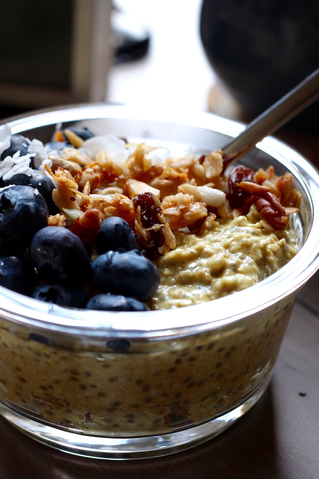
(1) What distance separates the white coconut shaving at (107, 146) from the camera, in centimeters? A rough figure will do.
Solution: Approximately 23 centimeters
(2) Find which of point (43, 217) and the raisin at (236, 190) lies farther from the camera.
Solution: The raisin at (236, 190)
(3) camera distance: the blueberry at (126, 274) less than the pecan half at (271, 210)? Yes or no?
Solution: Yes
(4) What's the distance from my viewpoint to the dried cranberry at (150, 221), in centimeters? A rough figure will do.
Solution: Approximately 19 centimeters
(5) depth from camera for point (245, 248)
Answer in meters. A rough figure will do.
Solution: Approximately 0.19 meters
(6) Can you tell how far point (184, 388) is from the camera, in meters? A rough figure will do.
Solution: Approximately 0.18 meters
